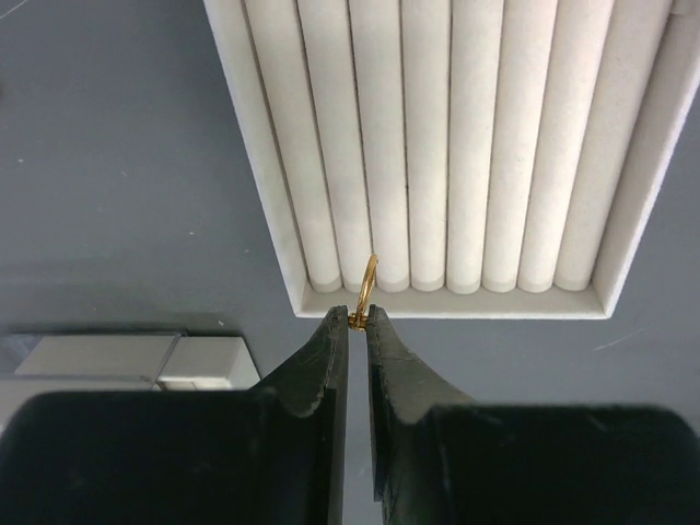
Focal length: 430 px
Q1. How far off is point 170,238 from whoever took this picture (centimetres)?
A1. 21.0cm

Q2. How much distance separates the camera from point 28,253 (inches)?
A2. 9.0in

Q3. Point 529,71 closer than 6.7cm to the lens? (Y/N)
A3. N

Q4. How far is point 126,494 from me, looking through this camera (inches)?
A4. 1.2in

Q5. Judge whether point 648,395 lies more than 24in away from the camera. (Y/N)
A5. N

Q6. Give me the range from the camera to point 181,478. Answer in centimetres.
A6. 3.0cm

